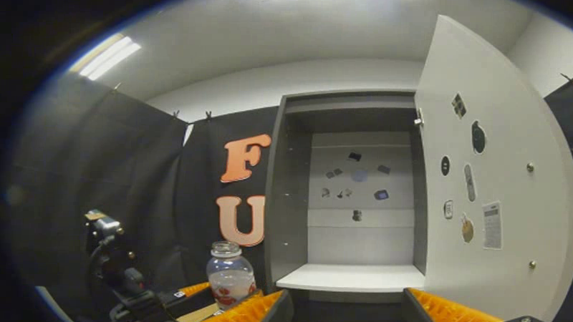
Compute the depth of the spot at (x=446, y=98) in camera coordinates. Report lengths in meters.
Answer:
around 0.279 metres
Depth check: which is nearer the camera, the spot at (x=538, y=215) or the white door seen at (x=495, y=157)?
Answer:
the spot at (x=538, y=215)
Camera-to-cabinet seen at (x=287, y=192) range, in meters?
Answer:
around 0.616 metres
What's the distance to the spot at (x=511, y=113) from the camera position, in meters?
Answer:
around 0.118 metres
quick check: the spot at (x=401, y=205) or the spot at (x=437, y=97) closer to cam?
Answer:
the spot at (x=437, y=97)
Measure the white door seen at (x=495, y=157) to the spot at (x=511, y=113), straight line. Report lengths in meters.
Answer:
around 0.056 metres
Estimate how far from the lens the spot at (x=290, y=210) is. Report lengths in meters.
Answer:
around 0.625 metres
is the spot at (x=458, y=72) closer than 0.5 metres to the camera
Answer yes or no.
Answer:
yes
